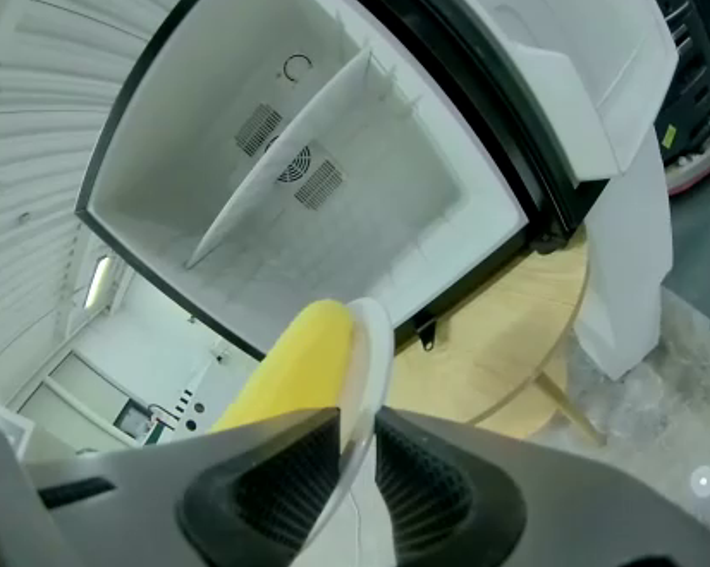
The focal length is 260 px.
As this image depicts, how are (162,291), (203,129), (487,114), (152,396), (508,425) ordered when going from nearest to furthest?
1. (487,114)
2. (162,291)
3. (203,129)
4. (508,425)
5. (152,396)

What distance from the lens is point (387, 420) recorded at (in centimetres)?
9.7

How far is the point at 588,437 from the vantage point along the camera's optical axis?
0.54m

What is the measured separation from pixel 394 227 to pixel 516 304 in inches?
10.98

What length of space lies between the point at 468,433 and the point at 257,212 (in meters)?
0.49

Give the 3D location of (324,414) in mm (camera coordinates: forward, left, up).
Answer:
(102, 13, -55)

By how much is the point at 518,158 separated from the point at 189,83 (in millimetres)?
398

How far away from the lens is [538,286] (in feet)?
0.86

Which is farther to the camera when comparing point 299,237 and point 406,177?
point 299,237

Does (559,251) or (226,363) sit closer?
(559,251)

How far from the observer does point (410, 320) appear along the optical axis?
335 millimetres

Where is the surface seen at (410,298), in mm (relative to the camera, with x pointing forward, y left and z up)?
(348, -75, -20)

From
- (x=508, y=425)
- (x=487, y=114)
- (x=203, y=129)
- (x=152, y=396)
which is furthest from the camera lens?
(x=152, y=396)

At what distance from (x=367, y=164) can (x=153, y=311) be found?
17.452 feet

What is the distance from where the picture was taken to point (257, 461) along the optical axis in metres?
0.06

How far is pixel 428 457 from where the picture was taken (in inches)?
2.83

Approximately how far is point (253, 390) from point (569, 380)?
1.02 metres

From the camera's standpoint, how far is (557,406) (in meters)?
0.46

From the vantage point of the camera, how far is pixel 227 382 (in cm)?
265.7

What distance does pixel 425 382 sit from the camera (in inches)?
11.87

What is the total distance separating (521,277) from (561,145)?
0.16m

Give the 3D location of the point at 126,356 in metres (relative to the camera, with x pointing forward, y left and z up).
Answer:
(3.901, 4.320, -1.353)

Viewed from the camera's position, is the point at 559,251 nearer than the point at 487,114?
No
